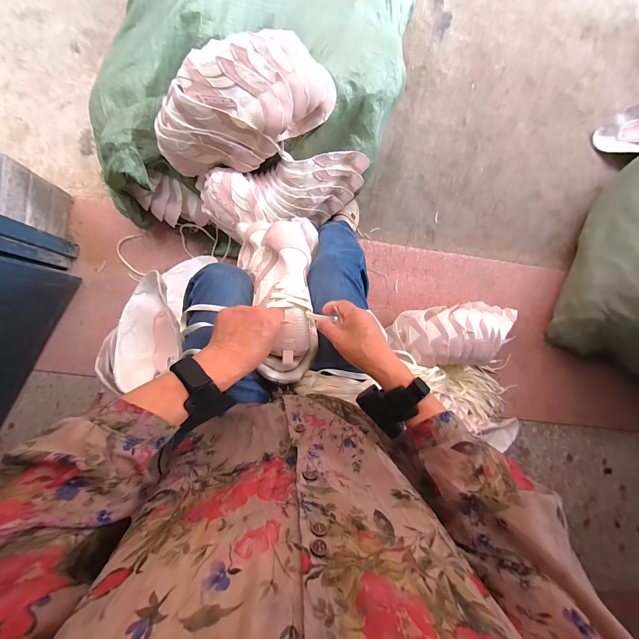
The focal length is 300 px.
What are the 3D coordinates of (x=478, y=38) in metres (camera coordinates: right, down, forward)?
(0.574, -1.013, 1.080)

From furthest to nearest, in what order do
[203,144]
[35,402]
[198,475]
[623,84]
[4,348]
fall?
[623,84]
[35,402]
[4,348]
[203,144]
[198,475]

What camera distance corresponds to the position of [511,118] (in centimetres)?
106.5

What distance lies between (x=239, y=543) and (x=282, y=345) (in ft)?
0.89

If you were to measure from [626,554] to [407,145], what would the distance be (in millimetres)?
1581

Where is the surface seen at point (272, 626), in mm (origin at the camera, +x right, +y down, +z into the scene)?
(-25, 162, 158)

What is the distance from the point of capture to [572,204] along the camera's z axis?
1.07 metres

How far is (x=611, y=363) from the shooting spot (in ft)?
3.00

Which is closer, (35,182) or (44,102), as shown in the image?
(35,182)

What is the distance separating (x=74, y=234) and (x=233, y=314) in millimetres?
798

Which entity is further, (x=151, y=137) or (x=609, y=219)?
(x=609, y=219)

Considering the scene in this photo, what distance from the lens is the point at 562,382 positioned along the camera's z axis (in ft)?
3.28

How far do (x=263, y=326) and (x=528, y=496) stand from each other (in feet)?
0.99

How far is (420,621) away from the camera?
16.6 centimetres

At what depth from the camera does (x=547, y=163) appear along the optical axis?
3.499ft

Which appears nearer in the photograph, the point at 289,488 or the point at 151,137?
the point at 289,488

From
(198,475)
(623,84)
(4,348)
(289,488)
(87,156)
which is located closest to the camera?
(289,488)

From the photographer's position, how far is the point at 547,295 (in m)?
1.01

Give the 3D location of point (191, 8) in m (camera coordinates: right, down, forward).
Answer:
(-0.279, -0.675, 0.651)

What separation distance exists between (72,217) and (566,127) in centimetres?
167.4

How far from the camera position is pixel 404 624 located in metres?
0.16

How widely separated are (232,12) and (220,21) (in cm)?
3.3

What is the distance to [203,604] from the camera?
6.57 inches
